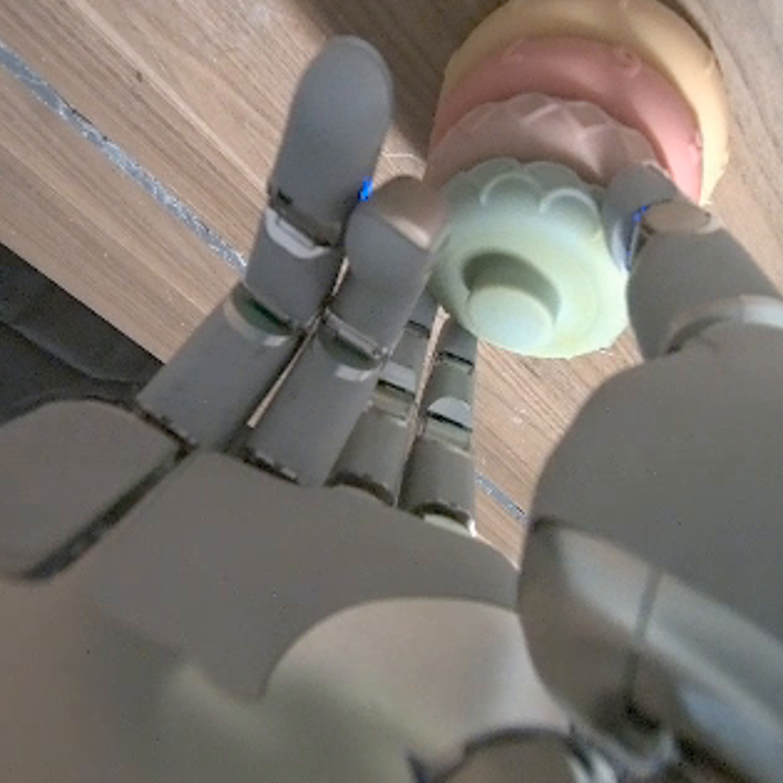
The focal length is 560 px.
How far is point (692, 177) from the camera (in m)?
0.145
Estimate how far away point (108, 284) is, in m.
0.458
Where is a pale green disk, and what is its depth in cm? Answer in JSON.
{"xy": [533, 257], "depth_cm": 13.2}
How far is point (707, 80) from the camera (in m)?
0.147
